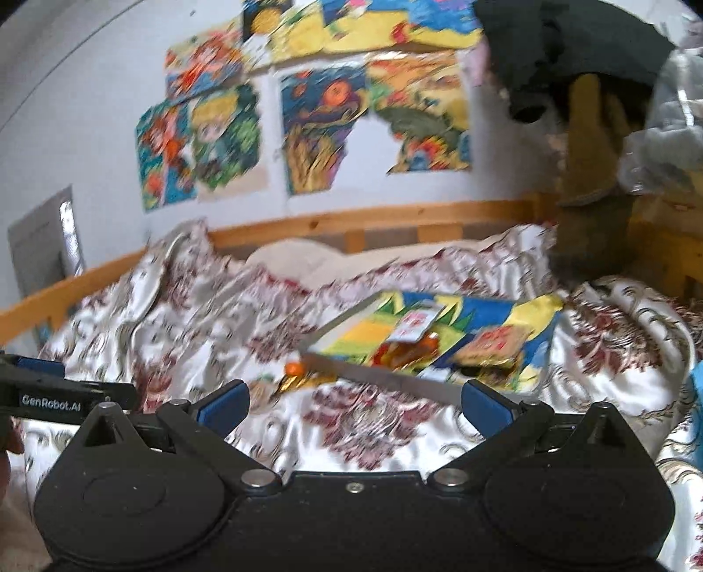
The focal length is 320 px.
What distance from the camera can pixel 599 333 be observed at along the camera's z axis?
0.371 metres

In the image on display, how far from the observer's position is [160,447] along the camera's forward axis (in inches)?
2.87

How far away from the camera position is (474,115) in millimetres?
761

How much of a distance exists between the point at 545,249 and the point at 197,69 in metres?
1.132

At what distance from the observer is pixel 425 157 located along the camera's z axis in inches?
32.51

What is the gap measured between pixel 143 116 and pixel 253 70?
461 millimetres

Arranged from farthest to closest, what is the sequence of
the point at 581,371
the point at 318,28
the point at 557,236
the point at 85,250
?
the point at 85,250, the point at 318,28, the point at 557,236, the point at 581,371

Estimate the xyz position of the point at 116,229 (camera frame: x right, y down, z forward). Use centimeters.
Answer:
(-93.5, -28.7, 101.2)

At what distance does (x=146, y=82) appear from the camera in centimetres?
80.3

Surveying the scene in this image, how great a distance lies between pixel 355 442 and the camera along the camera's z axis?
1.143 feet

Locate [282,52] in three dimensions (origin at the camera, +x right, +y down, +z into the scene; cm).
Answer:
(-21.6, -73.7, 74.2)

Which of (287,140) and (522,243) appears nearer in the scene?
(522,243)

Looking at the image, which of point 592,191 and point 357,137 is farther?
point 357,137

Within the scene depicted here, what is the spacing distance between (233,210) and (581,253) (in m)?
0.916

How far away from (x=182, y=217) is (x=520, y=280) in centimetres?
100.5

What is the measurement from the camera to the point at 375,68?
74.9 centimetres

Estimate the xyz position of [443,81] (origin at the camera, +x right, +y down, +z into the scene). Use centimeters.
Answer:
(24.3, -61.4, 73.9)

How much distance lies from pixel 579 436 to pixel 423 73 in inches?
37.86

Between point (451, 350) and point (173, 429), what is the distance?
16.88 inches

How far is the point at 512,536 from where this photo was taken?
3.8 centimetres

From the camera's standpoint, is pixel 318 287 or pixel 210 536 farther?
pixel 318 287

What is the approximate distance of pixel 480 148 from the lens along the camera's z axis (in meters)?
0.792

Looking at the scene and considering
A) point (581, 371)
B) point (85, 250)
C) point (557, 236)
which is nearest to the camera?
point (581, 371)
